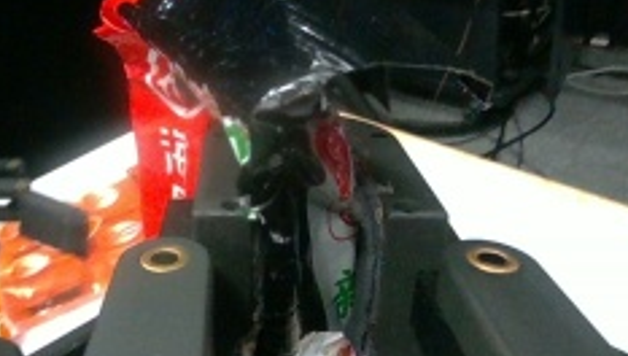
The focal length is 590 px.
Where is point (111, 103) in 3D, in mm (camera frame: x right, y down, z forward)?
(-486, -178, 1354)

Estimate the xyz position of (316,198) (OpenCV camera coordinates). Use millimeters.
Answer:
(0, 3, 87)

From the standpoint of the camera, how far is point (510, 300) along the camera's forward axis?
0.068 m

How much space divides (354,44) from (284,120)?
0.014 m

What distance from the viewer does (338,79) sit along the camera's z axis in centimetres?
7.9

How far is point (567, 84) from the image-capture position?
1983mm

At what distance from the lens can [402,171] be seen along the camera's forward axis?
0.289 feet

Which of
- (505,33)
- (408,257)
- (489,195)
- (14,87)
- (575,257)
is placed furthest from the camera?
(505,33)

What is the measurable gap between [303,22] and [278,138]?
0.017 metres

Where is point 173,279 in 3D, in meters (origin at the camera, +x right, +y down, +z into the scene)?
(-0.016, 0.012, 0.068)

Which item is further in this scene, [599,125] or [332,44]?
[599,125]

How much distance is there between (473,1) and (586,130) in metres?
0.516

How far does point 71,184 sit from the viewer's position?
1.995 feet

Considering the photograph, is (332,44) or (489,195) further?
(489,195)

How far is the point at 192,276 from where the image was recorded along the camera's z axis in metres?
0.068

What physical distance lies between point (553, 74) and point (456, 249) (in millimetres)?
1795

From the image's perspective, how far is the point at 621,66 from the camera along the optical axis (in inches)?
80.09

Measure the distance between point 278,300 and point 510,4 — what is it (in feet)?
6.019

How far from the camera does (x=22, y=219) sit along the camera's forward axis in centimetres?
26.5

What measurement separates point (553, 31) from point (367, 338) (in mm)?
1709

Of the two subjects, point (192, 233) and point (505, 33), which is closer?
point (192, 233)

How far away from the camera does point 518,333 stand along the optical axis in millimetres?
64

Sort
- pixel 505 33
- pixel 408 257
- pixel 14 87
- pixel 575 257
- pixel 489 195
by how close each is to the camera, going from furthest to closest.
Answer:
pixel 505 33
pixel 14 87
pixel 489 195
pixel 575 257
pixel 408 257
